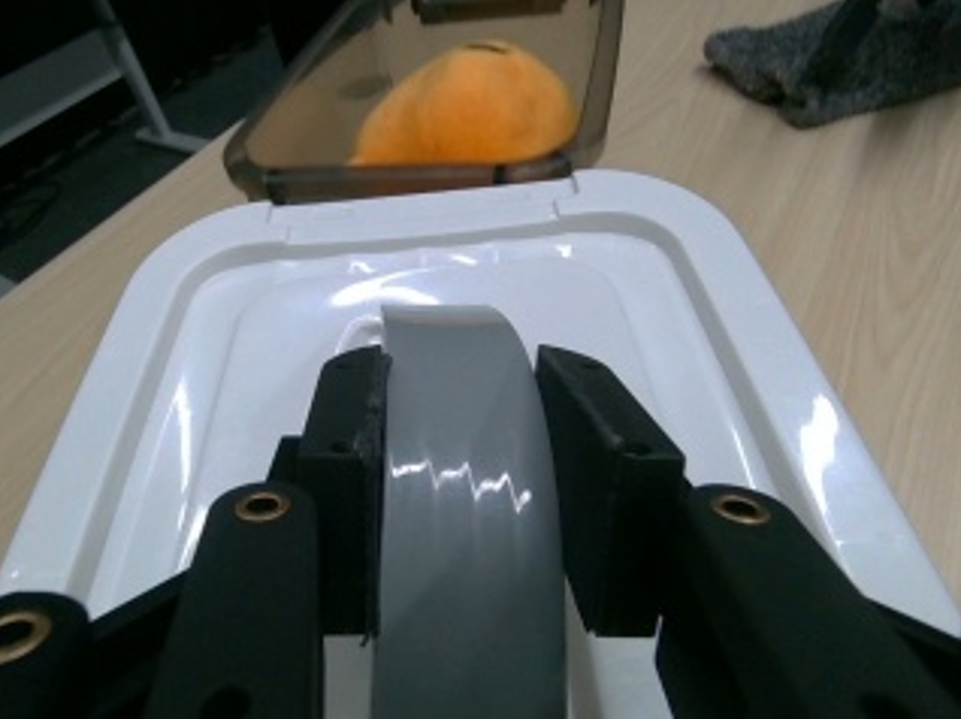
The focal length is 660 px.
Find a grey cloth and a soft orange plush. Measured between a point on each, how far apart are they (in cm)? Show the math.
Grey cloth: pixel (929, 49), depth ≈ 42.9 cm
Soft orange plush: pixel (478, 107), depth ≈ 32.9 cm
Offset in the image plane ≈ 31.8 cm
Depth offset = 42.9 − 32.9 = 10.0 cm
Distance = √(offset in the image plane² + depth offset²) = √(31.8² + 10.0²) = 33.3 cm
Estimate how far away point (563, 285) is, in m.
0.164
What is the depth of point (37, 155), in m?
2.242
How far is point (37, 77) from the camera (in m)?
1.891
